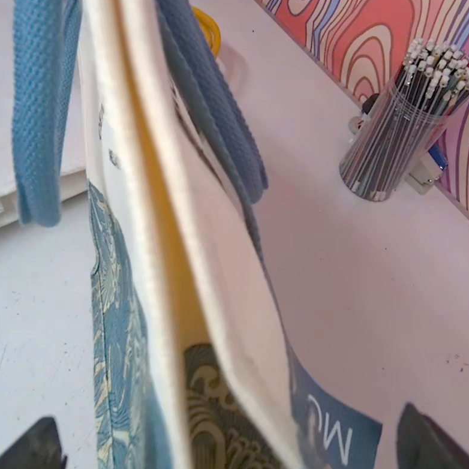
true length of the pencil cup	13.9 centimetres
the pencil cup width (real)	7.3 centimetres
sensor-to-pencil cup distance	47.2 centimetres
